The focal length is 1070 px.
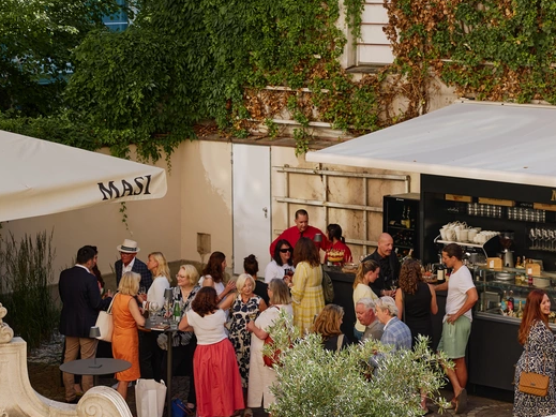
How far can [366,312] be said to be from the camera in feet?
32.6

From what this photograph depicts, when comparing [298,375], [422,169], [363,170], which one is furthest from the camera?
[363,170]

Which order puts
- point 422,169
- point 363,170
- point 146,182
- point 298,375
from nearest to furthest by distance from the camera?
point 298,375
point 146,182
point 422,169
point 363,170

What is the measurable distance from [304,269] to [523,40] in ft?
15.1

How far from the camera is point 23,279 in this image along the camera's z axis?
14542mm

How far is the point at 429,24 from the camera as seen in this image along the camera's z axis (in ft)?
48.3

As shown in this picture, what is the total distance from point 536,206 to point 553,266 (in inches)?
30.2

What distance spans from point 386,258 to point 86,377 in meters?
3.83

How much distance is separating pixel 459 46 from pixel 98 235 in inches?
249

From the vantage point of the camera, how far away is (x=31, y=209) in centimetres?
898

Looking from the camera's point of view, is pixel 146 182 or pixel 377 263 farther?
pixel 377 263

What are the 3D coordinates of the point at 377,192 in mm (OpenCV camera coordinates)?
(1450, -234, 15550)

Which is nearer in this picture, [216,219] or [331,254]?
[331,254]

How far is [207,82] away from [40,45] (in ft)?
14.0

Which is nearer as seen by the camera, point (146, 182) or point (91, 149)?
point (146, 182)

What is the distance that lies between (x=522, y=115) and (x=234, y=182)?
5.43m

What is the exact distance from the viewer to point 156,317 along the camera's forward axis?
11106mm

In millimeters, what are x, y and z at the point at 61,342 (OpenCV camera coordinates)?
(-2861, 1773, 14297)

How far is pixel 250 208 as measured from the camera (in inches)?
676

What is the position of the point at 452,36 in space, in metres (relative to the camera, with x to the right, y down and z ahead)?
(2.37, -2.33, 14.50)

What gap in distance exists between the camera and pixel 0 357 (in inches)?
299

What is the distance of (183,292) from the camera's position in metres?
11.1

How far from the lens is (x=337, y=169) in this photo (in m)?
16.0
